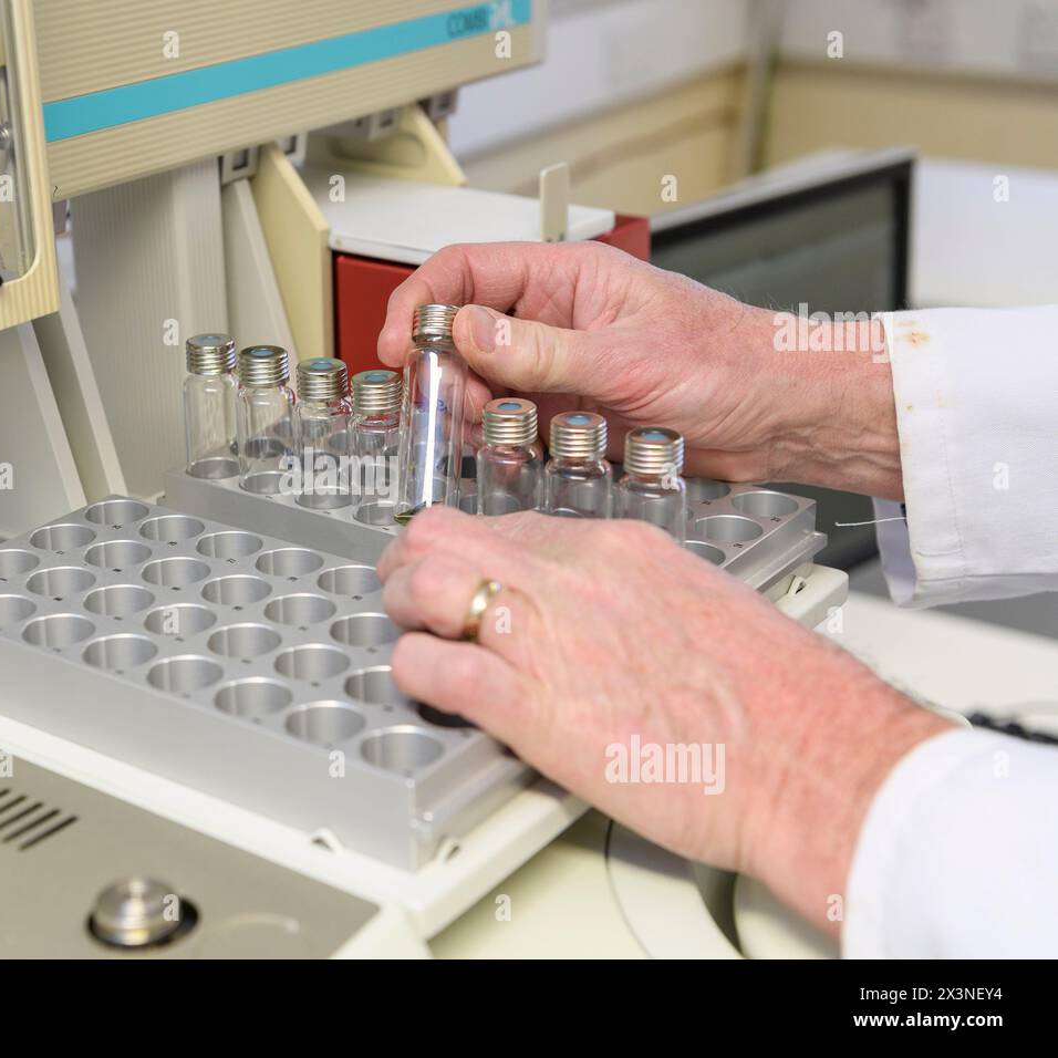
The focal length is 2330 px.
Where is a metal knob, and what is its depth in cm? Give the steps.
Pixel: (136, 913)
Opposite edges: (90, 919), (179, 908)
Size in the image = √((179 - 90)² + (919 - 908)²) = 90 px
Actual size ≈ 2.5 cm
Depth = focal length × actual size / size in the image = 2330 × 2.5 / 90 = 64.7 cm
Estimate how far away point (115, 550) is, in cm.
78.2
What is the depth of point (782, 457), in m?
0.864
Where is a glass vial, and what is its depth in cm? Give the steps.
Pixel: (433, 415)
Opposite edges: (421, 510), (438, 306)
Size in the image = √((438 - 421)² + (510 - 306)²) = 205 px
Actual size ≈ 7.2 cm
Depth = focal length × actual size / size in the image = 2330 × 7.2 / 205 = 81.8 cm
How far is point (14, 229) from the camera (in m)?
0.761
